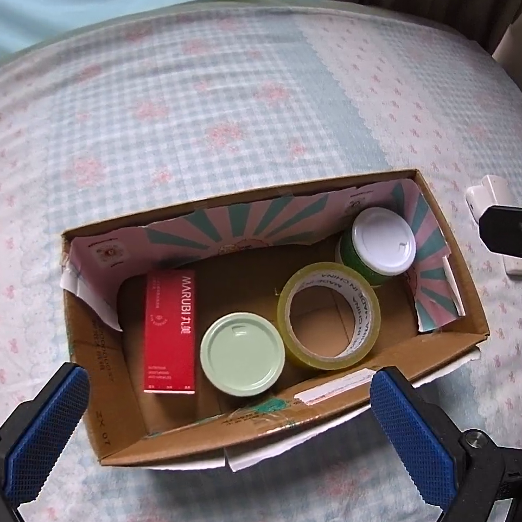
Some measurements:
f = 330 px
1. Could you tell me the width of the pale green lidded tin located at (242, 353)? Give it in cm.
Around 7.0 cm across.
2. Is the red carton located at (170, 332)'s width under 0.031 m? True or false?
False.
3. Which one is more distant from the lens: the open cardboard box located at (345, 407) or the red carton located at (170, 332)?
The red carton is farther.
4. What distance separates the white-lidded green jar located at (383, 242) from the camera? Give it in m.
0.293 m from the camera.
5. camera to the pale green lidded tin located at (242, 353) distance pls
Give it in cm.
Depth: 26.9 cm.
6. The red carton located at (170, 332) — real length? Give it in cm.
close to 10.5 cm
